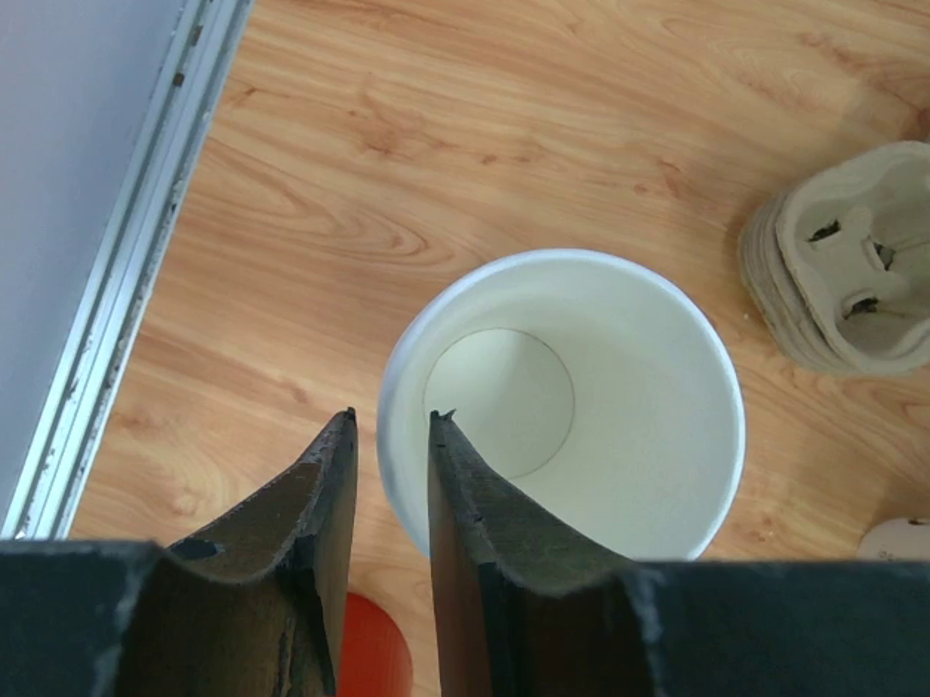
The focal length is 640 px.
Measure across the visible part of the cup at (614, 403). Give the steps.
Real span ≈ 8.5 cm
Edge pixels: (381, 399), (742, 406)
Apparent span = sqrt((742 - 381)^2 + (406 - 399)^2) = 361 px
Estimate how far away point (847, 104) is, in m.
0.39
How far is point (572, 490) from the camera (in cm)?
21.5
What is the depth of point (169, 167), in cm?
42.9
